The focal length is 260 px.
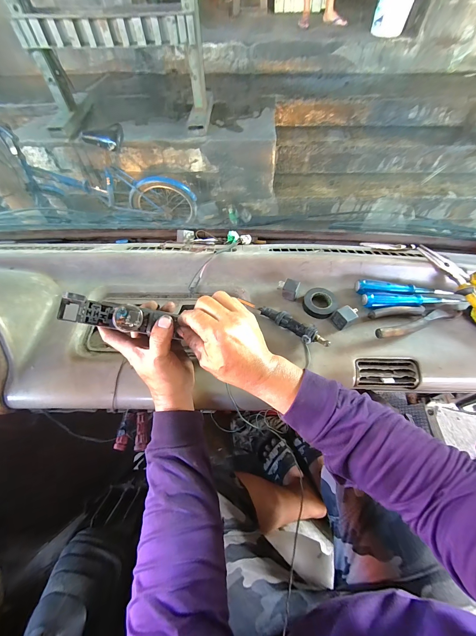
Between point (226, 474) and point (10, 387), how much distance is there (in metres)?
0.405

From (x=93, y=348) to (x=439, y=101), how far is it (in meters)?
2.336

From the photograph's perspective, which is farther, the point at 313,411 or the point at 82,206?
the point at 82,206

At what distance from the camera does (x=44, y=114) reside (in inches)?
68.94

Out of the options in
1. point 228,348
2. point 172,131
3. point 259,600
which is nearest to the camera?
point 228,348

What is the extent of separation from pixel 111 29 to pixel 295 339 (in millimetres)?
1838

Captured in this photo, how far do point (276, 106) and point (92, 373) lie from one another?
6.933 feet

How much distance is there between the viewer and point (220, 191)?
1.848 m

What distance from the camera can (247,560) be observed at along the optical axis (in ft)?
1.346

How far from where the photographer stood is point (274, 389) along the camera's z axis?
31.6 cm

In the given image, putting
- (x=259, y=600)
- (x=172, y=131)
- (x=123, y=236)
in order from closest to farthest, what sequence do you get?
1. (x=259, y=600)
2. (x=123, y=236)
3. (x=172, y=131)

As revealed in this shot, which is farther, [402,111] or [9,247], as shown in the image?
[402,111]

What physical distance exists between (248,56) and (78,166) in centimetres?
142.3

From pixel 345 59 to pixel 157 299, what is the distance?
2.336 m

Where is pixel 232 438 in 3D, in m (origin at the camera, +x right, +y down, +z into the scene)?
(-0.019, 0.407, 0.864)

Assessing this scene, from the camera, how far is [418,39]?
161.3 centimetres

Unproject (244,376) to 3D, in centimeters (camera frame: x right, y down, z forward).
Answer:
(0.7, 7.2, 31.3)

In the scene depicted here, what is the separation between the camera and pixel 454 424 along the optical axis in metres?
1.530

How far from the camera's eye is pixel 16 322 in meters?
0.406

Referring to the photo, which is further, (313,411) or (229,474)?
(229,474)

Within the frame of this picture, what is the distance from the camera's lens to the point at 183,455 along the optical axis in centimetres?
31.4

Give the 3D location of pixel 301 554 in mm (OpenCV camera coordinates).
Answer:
(137, 509, 552)

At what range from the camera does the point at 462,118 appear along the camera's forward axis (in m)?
1.590
